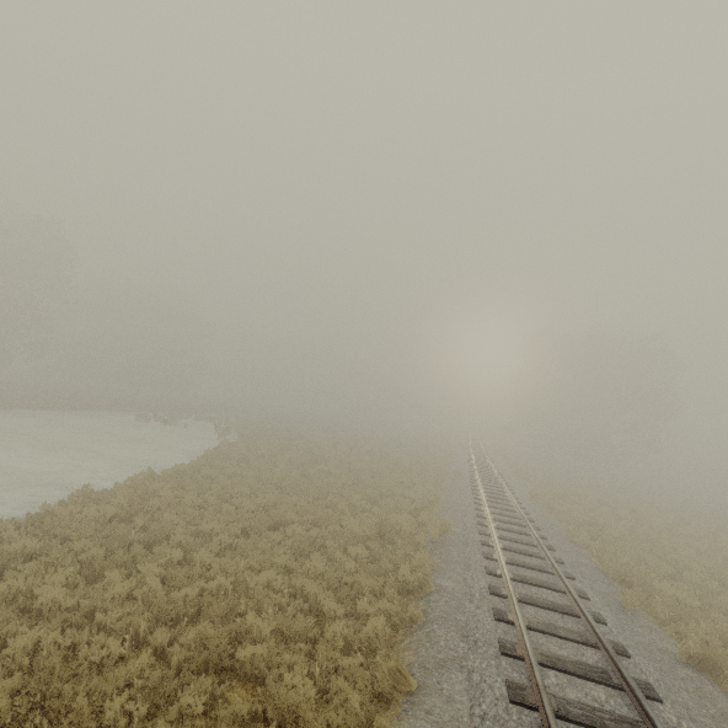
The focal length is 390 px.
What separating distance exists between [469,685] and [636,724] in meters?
2.35

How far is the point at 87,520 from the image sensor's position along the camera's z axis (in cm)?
1091

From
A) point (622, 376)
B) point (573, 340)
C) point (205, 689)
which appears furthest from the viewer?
point (573, 340)

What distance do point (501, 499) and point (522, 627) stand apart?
14016mm

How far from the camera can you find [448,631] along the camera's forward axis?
7.89 meters

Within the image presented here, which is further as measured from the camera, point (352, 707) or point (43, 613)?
point (43, 613)

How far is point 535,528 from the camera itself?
16093mm

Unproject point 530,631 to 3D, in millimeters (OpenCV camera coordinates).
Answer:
(3379, 5467, 8113)

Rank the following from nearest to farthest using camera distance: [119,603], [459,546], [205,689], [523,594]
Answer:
1. [205,689]
2. [119,603]
3. [523,594]
4. [459,546]

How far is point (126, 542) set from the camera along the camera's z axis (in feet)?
31.5

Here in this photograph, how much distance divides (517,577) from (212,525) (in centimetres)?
855

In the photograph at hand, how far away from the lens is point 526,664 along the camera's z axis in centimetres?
685

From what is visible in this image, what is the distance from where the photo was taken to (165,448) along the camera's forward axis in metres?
25.6

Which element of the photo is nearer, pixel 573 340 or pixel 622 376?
pixel 622 376

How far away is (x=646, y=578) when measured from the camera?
42.3 ft

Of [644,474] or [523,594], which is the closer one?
[523,594]

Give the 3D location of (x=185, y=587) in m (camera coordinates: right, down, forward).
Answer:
(-3.74, 4.67, 8.11)
